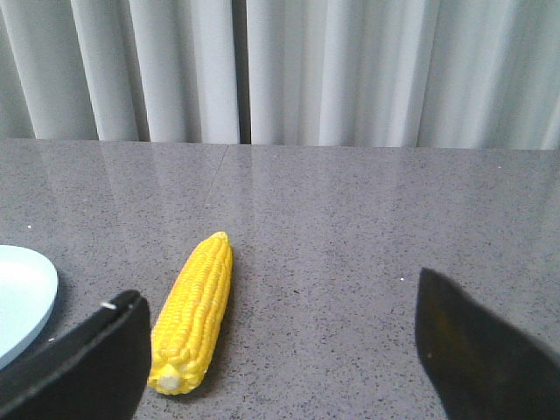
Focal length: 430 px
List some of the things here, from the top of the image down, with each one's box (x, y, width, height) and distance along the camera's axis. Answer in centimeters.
white curtain: [0, 0, 560, 149]; 66.9 cm
yellow corn cob: [148, 232, 85, 163]; 30.4 cm
light blue plate: [0, 245, 58, 124]; 41.5 cm

